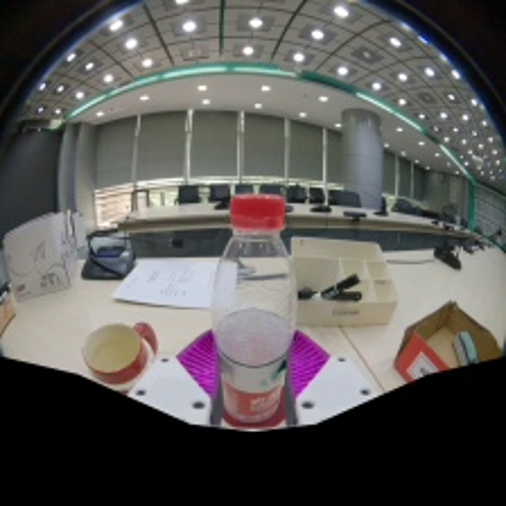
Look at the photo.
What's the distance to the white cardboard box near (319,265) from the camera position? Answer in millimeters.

387 millimeters

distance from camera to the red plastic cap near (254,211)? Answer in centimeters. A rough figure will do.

10 centimeters

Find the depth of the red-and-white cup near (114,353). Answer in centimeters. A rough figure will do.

14 centimeters

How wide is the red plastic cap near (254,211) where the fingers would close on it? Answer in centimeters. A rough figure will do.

2 centimeters

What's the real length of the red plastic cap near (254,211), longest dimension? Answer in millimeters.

28 millimeters

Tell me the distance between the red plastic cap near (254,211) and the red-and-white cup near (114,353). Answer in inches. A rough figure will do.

7 inches

